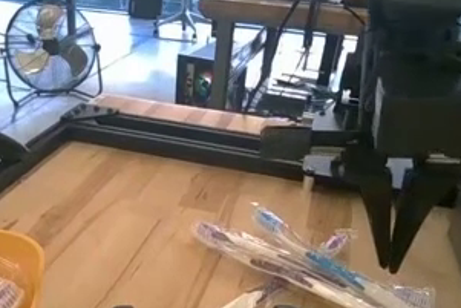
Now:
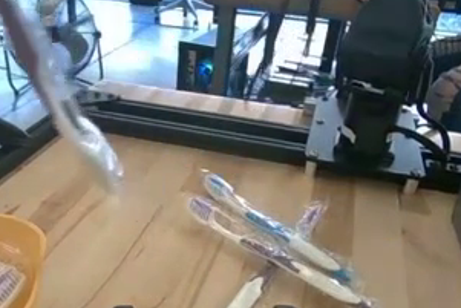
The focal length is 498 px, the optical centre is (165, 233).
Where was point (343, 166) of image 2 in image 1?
[340, 180]
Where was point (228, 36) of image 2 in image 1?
[227, 49]
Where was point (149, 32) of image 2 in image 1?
[148, 45]
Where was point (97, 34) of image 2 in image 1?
[96, 47]
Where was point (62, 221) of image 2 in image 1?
[60, 235]
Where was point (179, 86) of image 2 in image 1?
[178, 99]
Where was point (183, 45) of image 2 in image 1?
[181, 58]
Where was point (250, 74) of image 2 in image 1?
[248, 87]
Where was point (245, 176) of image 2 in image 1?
[243, 191]
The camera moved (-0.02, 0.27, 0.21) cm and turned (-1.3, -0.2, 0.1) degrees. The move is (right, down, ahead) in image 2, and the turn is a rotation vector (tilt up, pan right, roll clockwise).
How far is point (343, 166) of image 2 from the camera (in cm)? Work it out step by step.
In image 1: (340, 180)
Lens distortion: small
With the camera's turn undone = (340, 180) rotated by (1.3, 0.2, -0.1) degrees = (342, 168)
Parallax in y = 168 - 166 = 2 px, too small to triangulate
Estimated depth: about 54.3 cm
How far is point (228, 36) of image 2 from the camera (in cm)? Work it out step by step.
In image 1: (227, 49)
Lens distortion: small
With the camera's turn undone = (227, 49) rotated by (1.3, 0.2, -0.1) degrees = (229, 36)
Parallax in x = 229 - 228 = 1 px, too small to triangulate
Estimated depth: about 180.8 cm
